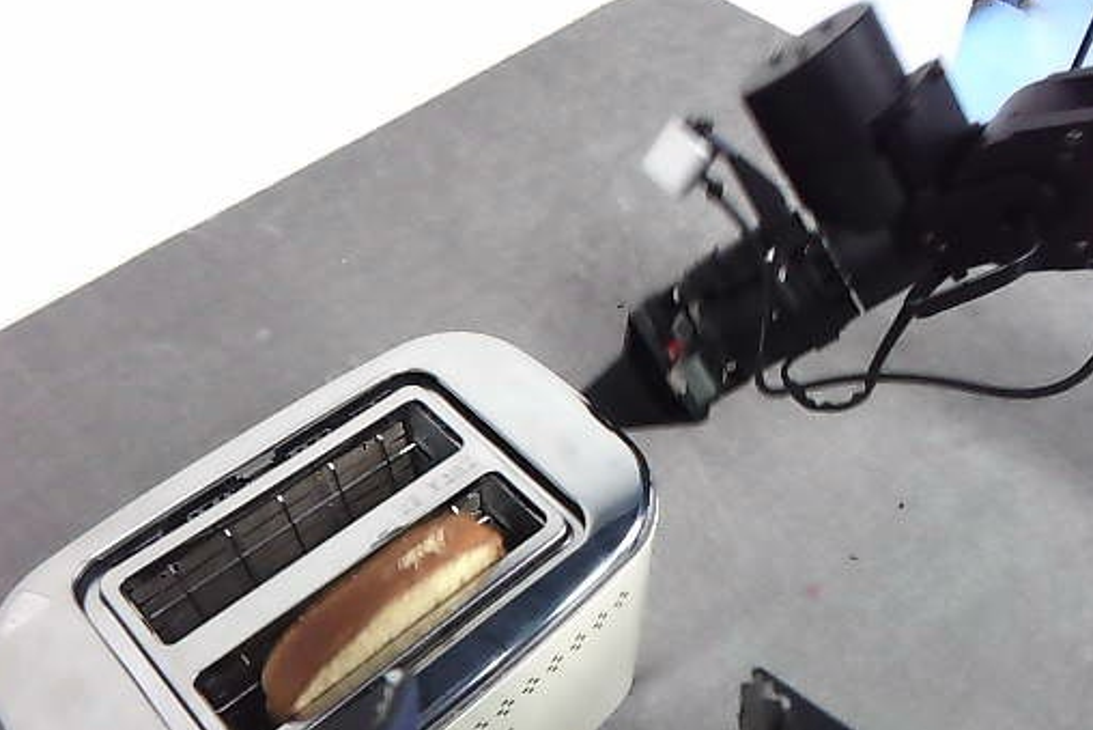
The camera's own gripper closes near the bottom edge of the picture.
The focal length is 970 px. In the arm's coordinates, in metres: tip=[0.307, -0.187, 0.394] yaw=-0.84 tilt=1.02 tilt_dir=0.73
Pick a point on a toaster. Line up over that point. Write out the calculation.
Toaster: pixel (74, 679)
Where the gripper would land: below the image
Offset right in the image ≈ -0.185 m
Offset up in the image ≈ 0.108 m
Image right, in the arm's axes = (cos(yaw), sin(yaw)) = (cos(-0.84), sin(-0.84)) = (0.667, -0.745)
Image up, in the arm's axes = (-sin(yaw), cos(yaw)) = (0.745, 0.667)
Move = offset right * image right + offset up * image up = -0.185 * (0.667, -0.745) + 0.108 * (0.745, 0.667) = (-0.043, 0.210) m
Goal = tip + move = (0.307, -0.187) + (-0.043, 0.210) = (0.264, 0.023) m
Length of the move = sqrt((-0.043)^2 + 0.210^2) = 0.214 m
Lined up before moving (within 0.02 m)? 0.214 >= 0.02, so no
